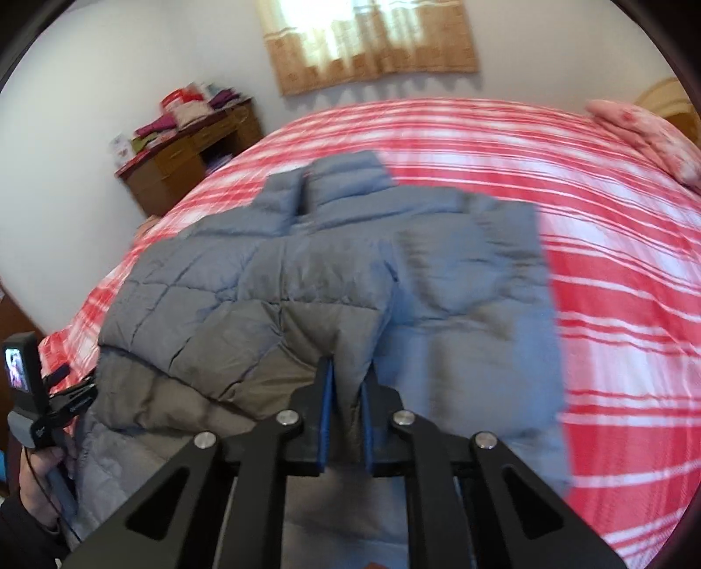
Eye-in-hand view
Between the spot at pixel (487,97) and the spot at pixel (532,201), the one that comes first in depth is the spot at pixel (532,201).
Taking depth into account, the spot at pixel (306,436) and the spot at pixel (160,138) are 77 inches apart.
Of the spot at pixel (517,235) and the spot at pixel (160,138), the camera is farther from the spot at pixel (160,138).
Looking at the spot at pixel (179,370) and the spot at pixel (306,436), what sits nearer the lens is the spot at pixel (306,436).
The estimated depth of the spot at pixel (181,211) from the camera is 21 inches.
